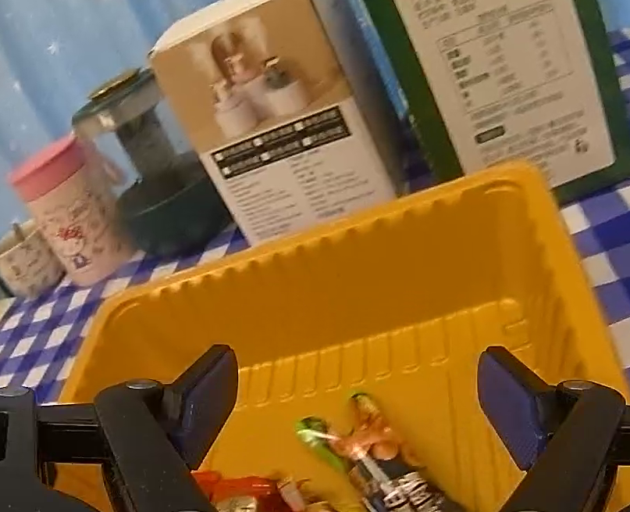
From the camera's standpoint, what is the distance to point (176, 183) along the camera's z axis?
518mm

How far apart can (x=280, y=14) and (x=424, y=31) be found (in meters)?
0.12

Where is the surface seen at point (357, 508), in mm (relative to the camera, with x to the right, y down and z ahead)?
(18, 112, 243)

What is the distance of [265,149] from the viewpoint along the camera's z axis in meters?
0.43

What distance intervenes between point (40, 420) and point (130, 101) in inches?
17.63

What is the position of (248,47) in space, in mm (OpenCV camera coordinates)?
(-47, -143, 387)

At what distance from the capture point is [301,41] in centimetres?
37.9

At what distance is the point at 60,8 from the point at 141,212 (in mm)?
461

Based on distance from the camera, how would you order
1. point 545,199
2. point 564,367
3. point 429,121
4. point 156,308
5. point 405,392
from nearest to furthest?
point 564,367 < point 545,199 < point 405,392 < point 429,121 < point 156,308

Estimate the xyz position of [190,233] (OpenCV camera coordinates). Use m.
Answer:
(-0.114, -0.020, 0.525)

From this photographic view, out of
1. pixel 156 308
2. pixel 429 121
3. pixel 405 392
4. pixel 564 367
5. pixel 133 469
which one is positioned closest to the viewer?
pixel 133 469

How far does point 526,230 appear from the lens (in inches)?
10.19

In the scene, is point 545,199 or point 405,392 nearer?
point 545,199

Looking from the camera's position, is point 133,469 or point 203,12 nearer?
point 133,469

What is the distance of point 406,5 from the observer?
0.928ft

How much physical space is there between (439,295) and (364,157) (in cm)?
15.2

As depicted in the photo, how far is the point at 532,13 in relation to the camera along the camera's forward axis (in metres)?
0.28

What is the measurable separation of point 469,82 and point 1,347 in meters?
0.53

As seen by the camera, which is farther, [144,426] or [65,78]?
[65,78]

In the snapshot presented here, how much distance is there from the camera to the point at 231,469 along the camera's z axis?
296 mm

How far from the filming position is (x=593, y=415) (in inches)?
3.18

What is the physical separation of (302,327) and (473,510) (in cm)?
14.6

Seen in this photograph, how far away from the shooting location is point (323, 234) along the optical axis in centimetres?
30.4
